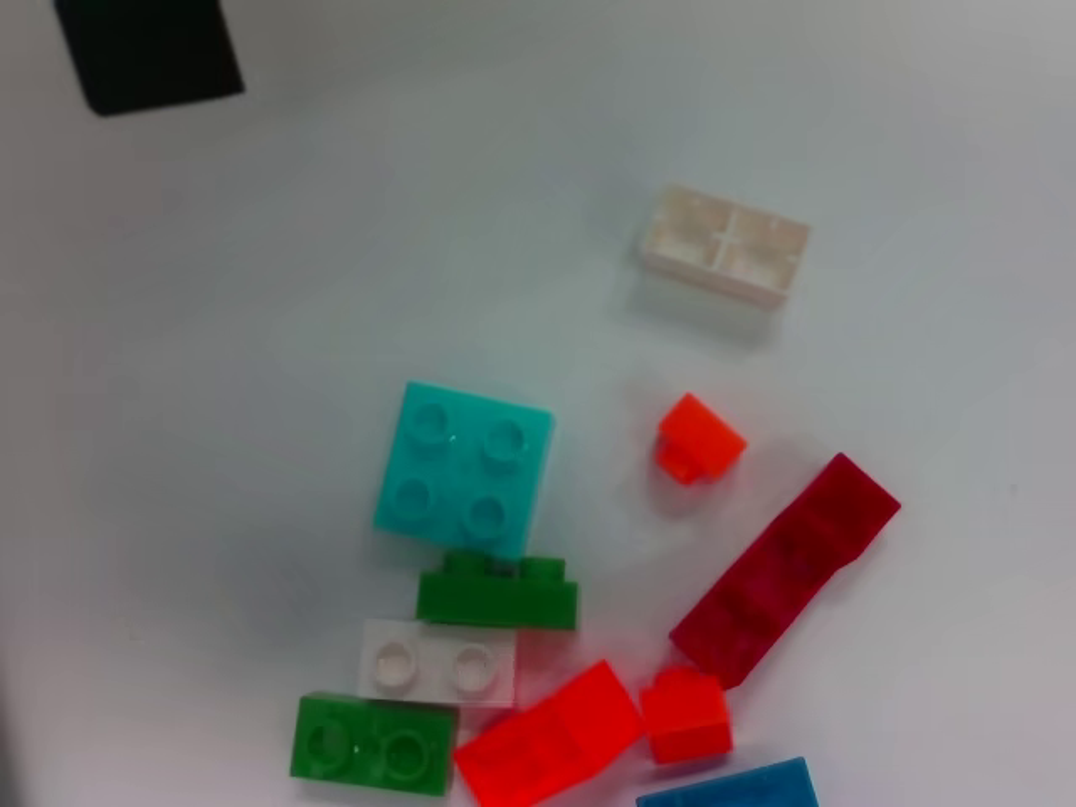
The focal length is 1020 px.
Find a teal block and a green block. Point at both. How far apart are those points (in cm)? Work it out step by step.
Teal block: pixel (468, 453), depth ≈ 20.4 cm
Green block: pixel (353, 740), depth ≈ 19.8 cm
Difference in the image plane ≈ 5.9 cm
Depth difference = 20.4 − 19.8 = 0.6 cm
Straight-line distance = √(difference in the image plane² + depth difference²) = √(5.9² + 0.6²) = 5.9 cm
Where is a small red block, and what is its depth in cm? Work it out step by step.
Pixel: (685, 713)
Opposite edges: (676, 666), (694, 758)
Apparent size = √((694 − 676)² + (758 − 666)²) = 94 px
True size ≈ 1.7 cm
Depth = focal length × true size / apparent size = 1020 × 1.7 / 94 = 18.4 cm
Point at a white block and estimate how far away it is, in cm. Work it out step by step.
Pixel: (421, 663)
Opposite edges: (362, 657), (513, 669)
Apparent size = √((513 − 362)² + (669 − 657)²) = 151 px
True size ≈ 3.0 cm
Depth = focal length × true size / apparent size = 1020 × 3.0 / 151 = 20.3 cm
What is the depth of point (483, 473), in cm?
20.3
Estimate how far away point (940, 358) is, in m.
0.207
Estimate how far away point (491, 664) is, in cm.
19.6
